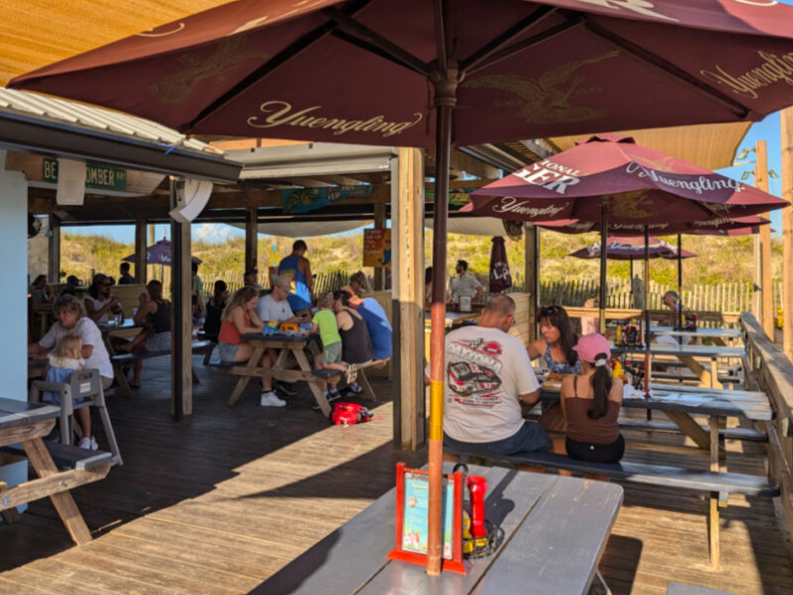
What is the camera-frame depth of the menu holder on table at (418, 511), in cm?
206.8
